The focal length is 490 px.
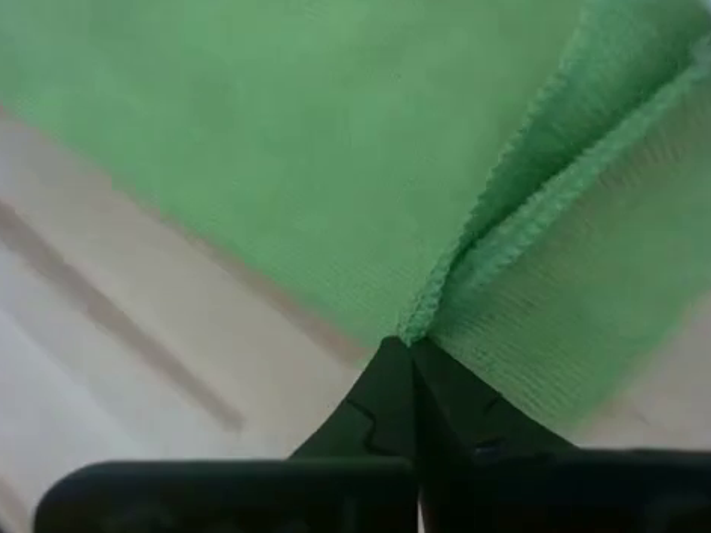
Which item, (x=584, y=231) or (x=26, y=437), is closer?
(x=584, y=231)

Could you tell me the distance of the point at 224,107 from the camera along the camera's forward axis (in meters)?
0.186

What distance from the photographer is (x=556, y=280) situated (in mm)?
149

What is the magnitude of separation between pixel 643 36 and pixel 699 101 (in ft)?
0.077

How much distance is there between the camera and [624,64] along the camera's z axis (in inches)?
5.41

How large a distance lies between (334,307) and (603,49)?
11.5 centimetres

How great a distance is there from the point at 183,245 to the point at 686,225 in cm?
17.4

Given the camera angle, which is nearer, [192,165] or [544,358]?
[544,358]

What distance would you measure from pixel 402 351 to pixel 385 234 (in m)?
0.077

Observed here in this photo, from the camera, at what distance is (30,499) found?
0.239 metres

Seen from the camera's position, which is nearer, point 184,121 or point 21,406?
point 184,121

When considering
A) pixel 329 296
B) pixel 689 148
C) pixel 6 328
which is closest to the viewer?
pixel 689 148

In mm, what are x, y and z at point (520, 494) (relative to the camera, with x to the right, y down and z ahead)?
(16, 22, 47)

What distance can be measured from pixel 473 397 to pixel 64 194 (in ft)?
0.698

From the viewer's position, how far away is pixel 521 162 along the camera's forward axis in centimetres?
14.7

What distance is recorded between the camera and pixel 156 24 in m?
0.194

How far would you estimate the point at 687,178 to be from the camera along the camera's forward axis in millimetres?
137

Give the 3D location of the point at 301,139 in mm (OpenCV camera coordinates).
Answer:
(-20, -45, 176)

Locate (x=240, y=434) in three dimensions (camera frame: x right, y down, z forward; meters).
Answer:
(-0.046, 0.067, 0.194)

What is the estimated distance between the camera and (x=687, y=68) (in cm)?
13.5

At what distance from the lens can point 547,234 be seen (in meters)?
0.148

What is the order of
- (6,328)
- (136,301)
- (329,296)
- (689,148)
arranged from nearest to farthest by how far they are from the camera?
1. (689,148)
2. (329,296)
3. (136,301)
4. (6,328)

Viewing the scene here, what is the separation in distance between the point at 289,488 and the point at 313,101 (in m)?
0.158
